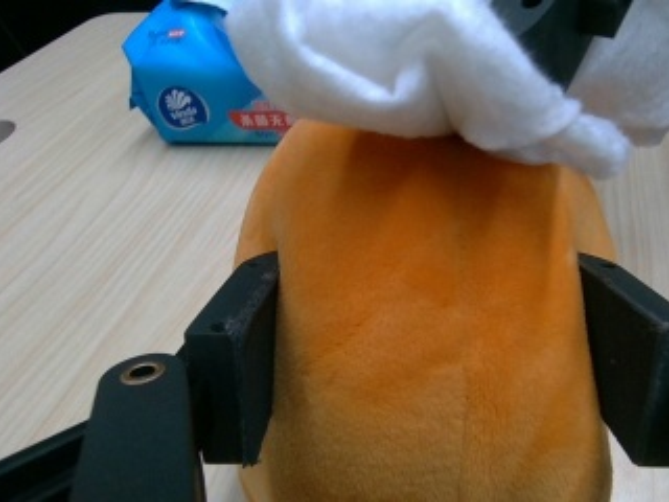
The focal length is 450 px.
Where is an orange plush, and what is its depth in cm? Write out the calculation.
Position in the image: (429, 235)
Edges: (279, 311), (582, 311)
Apparent size = 582 - 279 = 303 px
Physical size ~ 5.6 cm
Distance = focal length * physical size / apparent size = 450 * 5.6 / 303 = 8.3 cm
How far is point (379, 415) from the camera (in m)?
0.073
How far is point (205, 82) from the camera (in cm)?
26.5
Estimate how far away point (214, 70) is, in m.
0.261
